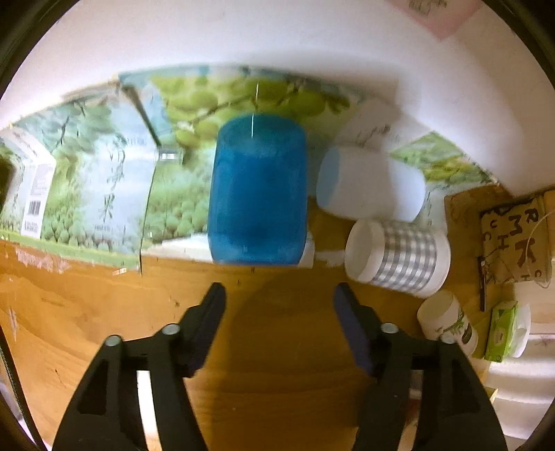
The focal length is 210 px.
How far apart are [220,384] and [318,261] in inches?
5.68

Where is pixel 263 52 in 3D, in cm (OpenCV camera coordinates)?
(-0.7, -9.1, 8.0)

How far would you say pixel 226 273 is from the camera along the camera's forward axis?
168 mm

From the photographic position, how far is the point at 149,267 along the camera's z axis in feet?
0.50

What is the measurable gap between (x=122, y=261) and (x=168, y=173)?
0.288ft

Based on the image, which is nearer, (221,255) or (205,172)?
(221,255)

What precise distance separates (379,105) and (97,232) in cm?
24.9

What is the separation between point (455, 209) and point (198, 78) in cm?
36.4

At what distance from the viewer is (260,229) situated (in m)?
0.13

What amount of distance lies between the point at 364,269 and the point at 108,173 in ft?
0.81

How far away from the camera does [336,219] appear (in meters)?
0.20

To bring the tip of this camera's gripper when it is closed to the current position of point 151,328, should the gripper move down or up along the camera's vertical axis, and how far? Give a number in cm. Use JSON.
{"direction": "down", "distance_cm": 4.7}

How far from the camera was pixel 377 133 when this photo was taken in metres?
0.14

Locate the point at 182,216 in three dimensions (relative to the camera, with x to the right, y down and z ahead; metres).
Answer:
(-0.080, -0.013, 0.166)

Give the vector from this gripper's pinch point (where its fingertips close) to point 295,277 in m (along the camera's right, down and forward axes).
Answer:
(0.015, 0.004, 0.049)

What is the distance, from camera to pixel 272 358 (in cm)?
16.3

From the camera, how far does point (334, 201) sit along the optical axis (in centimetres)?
16.4

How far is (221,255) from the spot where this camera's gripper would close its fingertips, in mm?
41

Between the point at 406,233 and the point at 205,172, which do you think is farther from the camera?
the point at 205,172

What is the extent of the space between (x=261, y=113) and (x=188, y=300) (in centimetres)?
15.3

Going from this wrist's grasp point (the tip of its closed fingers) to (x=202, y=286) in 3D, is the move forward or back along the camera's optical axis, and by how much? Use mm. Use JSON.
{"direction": "forward", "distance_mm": 31}

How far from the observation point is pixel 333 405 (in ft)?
0.54

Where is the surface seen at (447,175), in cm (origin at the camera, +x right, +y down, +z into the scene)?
(19.1, -6.3, 17.8)

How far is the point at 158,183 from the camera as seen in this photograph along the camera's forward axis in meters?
0.17

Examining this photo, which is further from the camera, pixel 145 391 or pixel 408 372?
pixel 145 391
